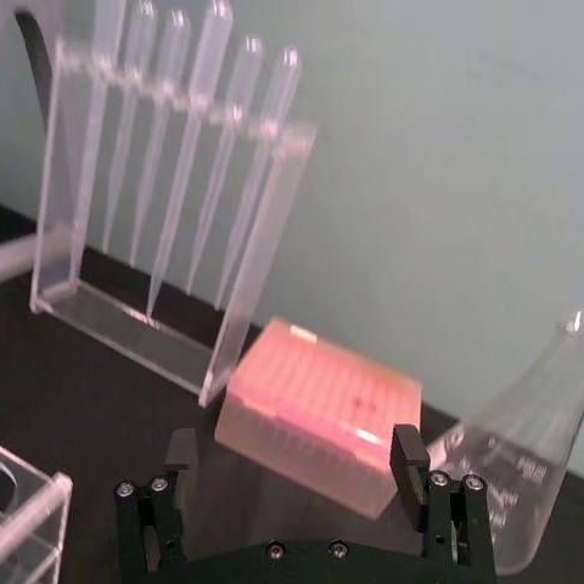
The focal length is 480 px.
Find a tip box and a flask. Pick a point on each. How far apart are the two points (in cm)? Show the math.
Tip box: pixel (320, 403), depth ≈ 28.5 cm
Flask: pixel (533, 462), depth ≈ 25.4 cm
Gap across the image ≈ 11.3 cm
Depth gap = 28.5 − 25.4 = 3.1 cm
Total distance = √(gap across the image² + depth gap²) = √(11.3² + 3.1²) = 11.7 cm
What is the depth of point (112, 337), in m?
0.36
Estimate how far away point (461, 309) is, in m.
0.66
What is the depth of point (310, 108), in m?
0.63
